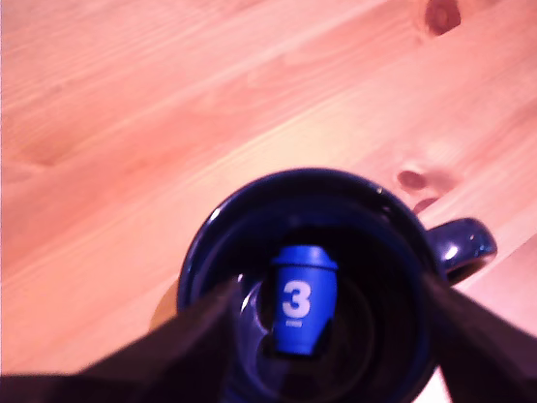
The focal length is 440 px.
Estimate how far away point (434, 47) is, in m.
0.30
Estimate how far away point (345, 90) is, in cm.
27.8
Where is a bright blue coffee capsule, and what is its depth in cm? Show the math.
Location: (306, 282)
Endpoints: (304, 245), (304, 355)
Span in pixels = 355 − 245 = 110 px
Actual span ≈ 4.4 cm
Depth = focal length × actual span / span in pixels = 440 × 4.4 / 110 = 17.6 cm
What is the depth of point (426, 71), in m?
0.29
